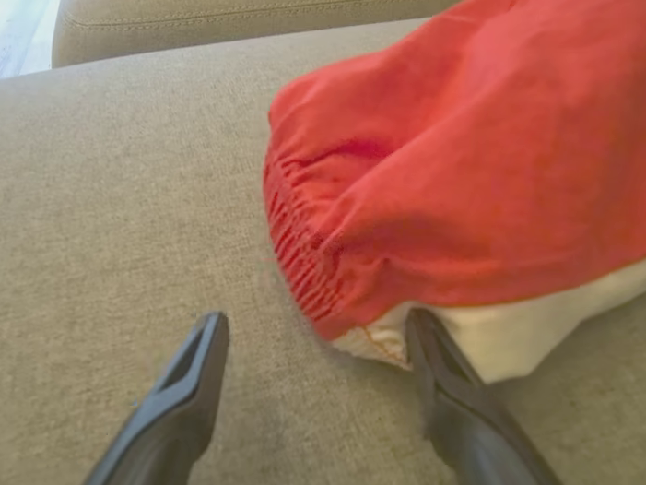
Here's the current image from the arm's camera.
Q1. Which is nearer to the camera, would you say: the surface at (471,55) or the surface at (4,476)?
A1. The surface at (4,476)

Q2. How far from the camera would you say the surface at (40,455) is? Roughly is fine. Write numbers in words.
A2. Ten centimetres

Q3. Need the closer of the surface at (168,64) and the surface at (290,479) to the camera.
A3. The surface at (290,479)

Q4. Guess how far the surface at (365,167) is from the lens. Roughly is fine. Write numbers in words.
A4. Twelve centimetres

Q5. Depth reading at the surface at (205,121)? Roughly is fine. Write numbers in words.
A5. Twenty centimetres

